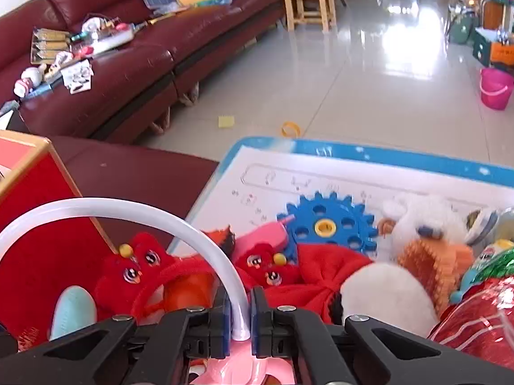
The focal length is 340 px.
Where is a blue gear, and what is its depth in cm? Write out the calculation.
Pixel: (323, 219)
Edges: (286, 228), (374, 218)
Size in pixels = sqrt((374 - 286)^2 + (228 - 218)^2) = 89 px
True size: about 10.6 cm
Distance from the camera = focal length * true size / size in pixels = 340 * 10.6 / 89 = 40.5 cm
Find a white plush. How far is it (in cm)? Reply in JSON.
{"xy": [383, 292], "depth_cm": 21.1}
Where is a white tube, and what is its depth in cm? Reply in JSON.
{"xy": [154, 217], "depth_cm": 11.9}
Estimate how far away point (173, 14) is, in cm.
165.9
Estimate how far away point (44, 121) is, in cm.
101.7
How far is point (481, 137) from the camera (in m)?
1.147
